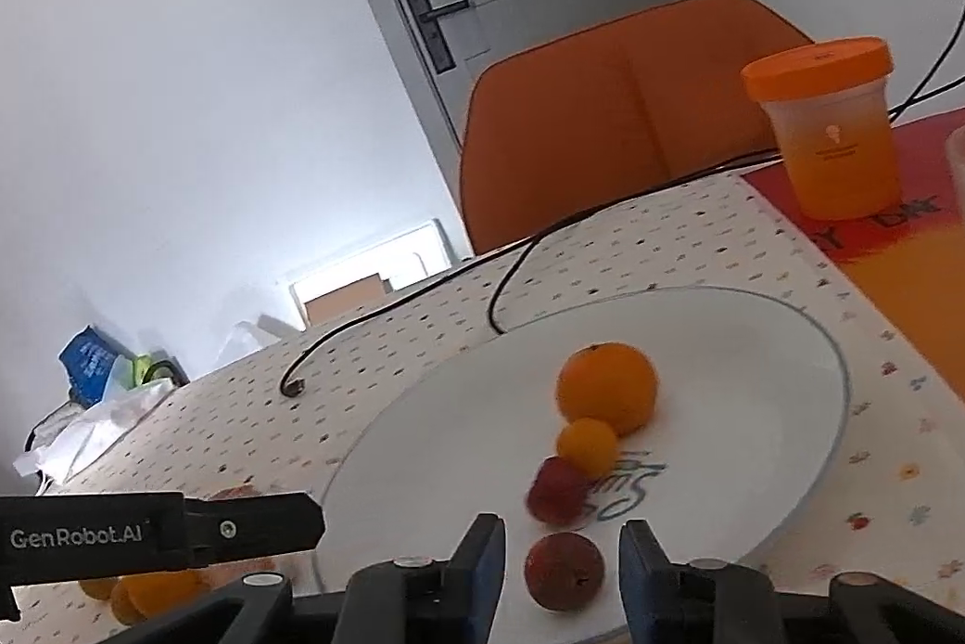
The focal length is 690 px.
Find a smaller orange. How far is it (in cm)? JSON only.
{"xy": [591, 447], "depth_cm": 25.2}
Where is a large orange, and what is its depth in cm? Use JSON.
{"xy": [607, 379], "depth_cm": 27.8}
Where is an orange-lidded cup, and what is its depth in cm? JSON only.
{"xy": [823, 95], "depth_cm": 37.1}
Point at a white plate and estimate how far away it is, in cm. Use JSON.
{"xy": [741, 439], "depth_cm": 25.1}
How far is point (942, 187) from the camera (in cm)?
40.6
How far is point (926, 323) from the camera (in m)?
0.291
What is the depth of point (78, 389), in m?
1.682
